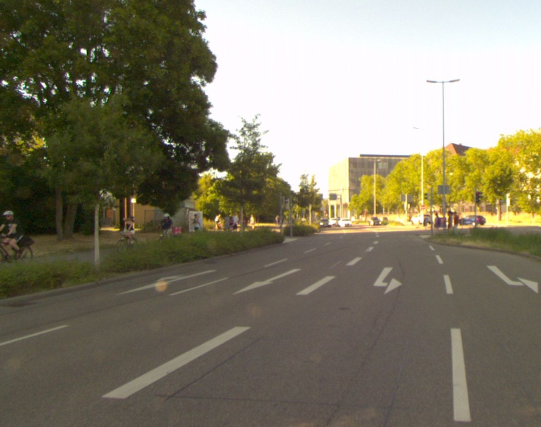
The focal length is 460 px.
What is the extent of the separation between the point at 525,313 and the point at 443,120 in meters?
30.9

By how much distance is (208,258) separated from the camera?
19425 mm

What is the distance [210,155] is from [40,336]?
2378 centimetres

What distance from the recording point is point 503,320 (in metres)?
6.79

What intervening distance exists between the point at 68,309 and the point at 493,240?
65.8ft

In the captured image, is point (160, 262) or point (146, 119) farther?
point (146, 119)

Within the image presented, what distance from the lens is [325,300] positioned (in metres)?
9.52

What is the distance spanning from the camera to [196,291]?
467 inches

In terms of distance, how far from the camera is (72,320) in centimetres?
920

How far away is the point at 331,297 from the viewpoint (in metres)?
9.92

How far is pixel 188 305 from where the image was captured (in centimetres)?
997

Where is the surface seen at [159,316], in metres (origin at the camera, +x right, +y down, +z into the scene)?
(-1.97, 1.93, 8.99)

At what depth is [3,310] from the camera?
1047 centimetres

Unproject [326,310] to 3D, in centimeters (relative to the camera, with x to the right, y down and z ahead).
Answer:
(109, 181, 847)

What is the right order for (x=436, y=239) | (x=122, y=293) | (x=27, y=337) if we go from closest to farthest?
1. (x=27, y=337)
2. (x=122, y=293)
3. (x=436, y=239)

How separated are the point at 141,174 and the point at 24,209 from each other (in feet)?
77.0

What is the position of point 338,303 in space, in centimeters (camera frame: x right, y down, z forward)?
(144, 181, 914)

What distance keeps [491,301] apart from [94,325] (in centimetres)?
728

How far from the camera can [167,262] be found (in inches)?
659

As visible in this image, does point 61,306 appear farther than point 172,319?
Yes

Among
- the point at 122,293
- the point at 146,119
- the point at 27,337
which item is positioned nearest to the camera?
the point at 27,337

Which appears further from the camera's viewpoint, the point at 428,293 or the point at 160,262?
the point at 160,262

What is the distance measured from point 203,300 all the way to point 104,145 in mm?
6102
